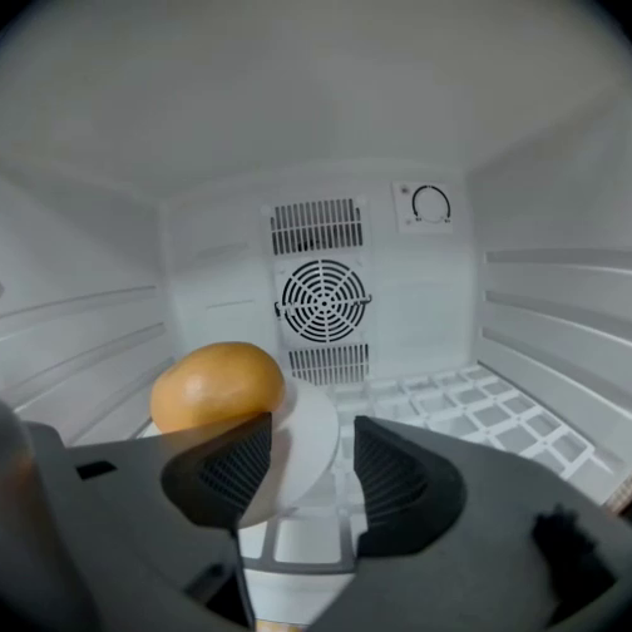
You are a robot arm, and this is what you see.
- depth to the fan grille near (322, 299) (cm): 17.7
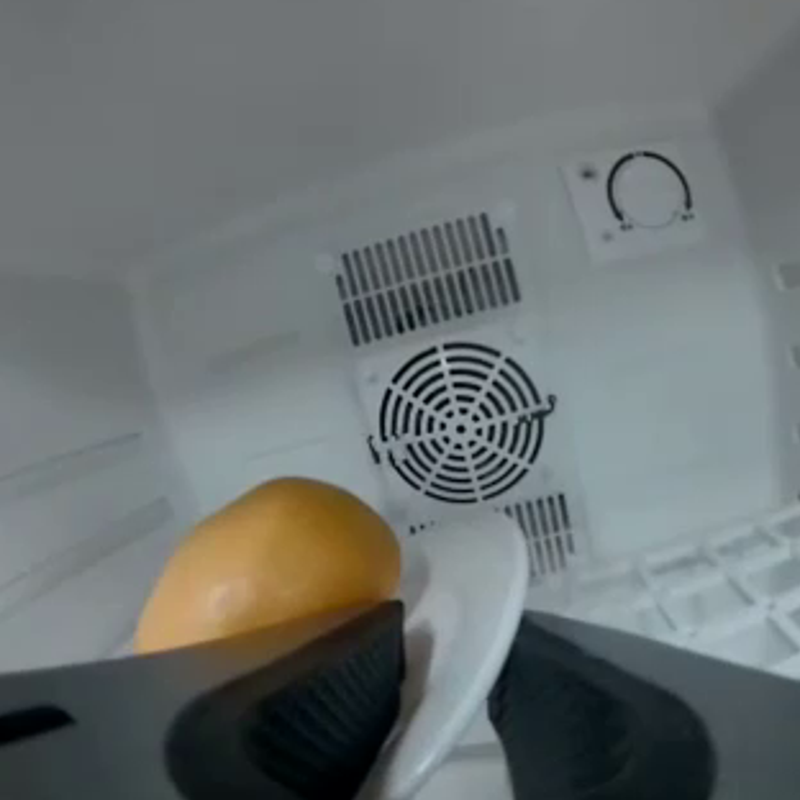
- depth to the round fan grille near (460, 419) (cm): 18.5
